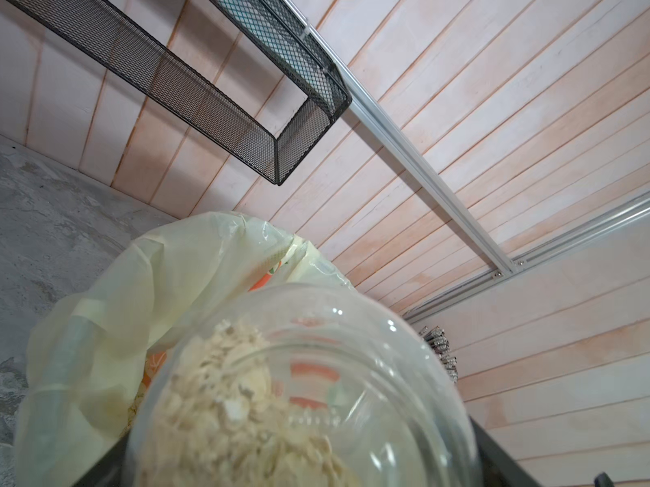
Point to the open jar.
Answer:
[368, 358]

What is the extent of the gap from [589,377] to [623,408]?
63 mm

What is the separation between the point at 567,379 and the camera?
0.645 m

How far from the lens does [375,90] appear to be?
1.432ft

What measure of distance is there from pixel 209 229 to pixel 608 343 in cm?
84.5

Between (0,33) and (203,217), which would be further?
(0,33)

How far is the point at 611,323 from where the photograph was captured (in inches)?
24.90

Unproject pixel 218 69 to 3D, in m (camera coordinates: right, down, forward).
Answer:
(-0.150, -0.228, 0.377)

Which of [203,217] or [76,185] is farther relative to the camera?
[76,185]

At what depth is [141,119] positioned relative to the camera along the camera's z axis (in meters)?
0.388

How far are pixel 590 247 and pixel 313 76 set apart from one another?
2.605 feet

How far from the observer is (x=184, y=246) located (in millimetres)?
167

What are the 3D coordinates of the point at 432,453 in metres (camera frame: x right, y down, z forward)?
(0.025, 0.046, 0.064)

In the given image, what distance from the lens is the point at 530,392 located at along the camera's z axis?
2.222ft

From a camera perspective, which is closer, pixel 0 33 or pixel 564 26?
pixel 0 33

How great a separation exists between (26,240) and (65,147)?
0.489 feet

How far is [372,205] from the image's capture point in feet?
1.954

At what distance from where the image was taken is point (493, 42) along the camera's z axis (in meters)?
0.419
